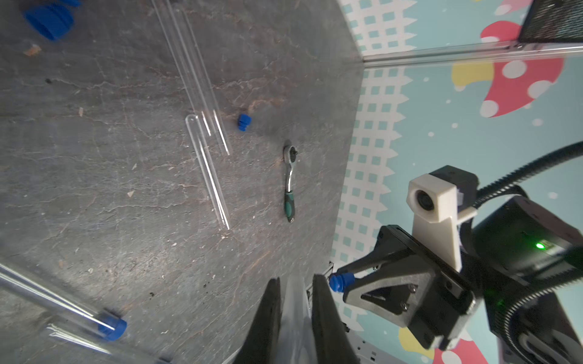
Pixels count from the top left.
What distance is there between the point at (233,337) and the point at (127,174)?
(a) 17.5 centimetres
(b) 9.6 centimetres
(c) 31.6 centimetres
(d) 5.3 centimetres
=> c
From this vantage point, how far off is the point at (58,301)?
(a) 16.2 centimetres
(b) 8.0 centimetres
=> a
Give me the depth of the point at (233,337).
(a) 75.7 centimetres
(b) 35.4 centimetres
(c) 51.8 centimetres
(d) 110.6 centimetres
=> b
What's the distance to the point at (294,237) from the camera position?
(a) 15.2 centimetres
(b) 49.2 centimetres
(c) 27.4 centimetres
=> b
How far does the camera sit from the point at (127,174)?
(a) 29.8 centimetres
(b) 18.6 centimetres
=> b
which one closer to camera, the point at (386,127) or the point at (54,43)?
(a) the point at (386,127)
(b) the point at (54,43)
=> b
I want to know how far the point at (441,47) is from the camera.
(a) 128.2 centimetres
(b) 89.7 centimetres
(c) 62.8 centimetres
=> c
